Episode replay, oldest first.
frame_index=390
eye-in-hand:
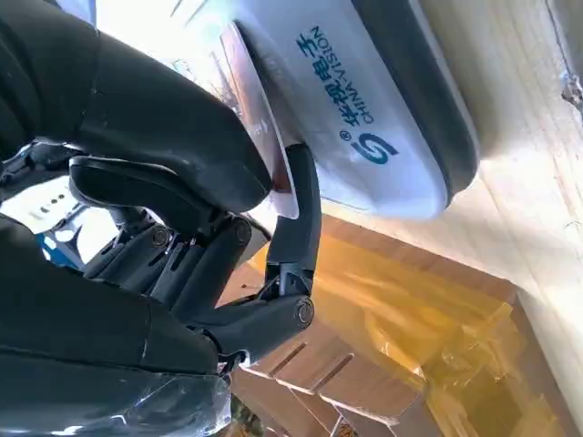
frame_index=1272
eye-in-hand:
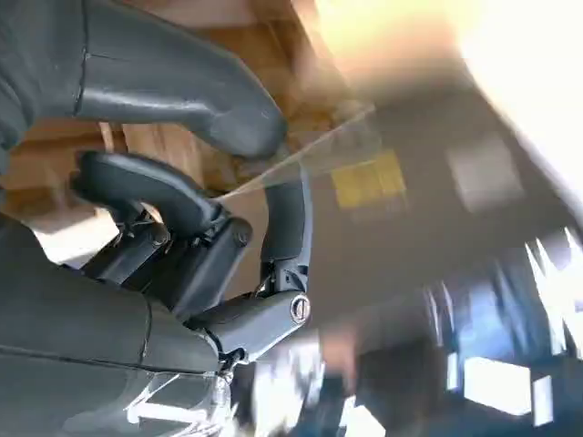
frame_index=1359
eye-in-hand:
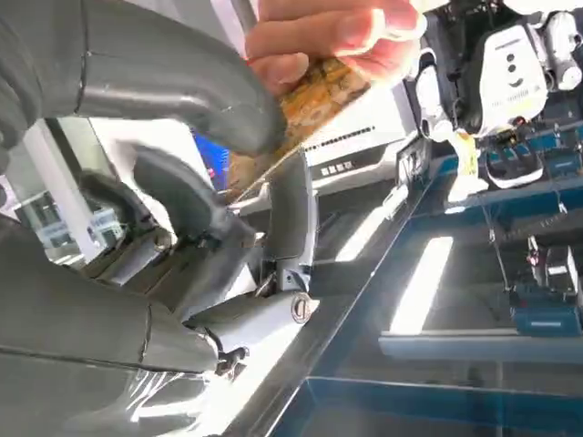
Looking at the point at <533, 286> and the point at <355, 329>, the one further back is the point at <355, 329>.
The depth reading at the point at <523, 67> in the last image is 1.62 m.
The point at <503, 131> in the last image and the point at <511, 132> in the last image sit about 0.06 m from each other.
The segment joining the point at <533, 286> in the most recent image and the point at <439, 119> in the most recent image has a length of 0.89 m.
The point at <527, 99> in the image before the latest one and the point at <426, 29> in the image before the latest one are 0.31 m apart.
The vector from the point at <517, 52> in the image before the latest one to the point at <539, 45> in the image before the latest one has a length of 0.03 m.
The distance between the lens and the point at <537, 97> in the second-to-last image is 0.61 m.
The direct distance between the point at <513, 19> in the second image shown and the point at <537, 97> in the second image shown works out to 0.20 m.
